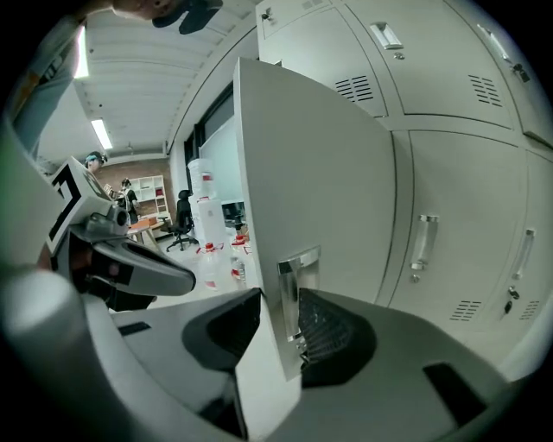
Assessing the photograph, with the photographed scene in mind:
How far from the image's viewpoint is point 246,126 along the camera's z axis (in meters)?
0.08

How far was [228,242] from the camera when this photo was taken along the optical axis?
1.53 m

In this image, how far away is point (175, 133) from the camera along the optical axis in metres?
2.26

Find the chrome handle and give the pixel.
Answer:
[294, 273]

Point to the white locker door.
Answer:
(320, 181)

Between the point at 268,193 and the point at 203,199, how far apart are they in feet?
4.85

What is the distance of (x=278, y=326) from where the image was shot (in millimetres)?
110

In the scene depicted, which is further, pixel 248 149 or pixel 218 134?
pixel 218 134

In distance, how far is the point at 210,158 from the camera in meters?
2.08

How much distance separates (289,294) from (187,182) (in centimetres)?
379.0

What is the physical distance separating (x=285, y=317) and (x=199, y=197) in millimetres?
1522

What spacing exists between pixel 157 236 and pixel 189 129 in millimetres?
2847

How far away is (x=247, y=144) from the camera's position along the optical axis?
3.26 inches

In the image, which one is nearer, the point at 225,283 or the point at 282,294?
the point at 282,294

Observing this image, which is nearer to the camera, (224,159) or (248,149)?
(248,149)

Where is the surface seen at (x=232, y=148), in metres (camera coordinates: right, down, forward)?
(-0.630, -1.000, 1.590)

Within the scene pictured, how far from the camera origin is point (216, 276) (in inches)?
37.64

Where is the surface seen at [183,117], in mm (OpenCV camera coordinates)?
(-1894, -2076, 1828)

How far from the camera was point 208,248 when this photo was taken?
97.4cm
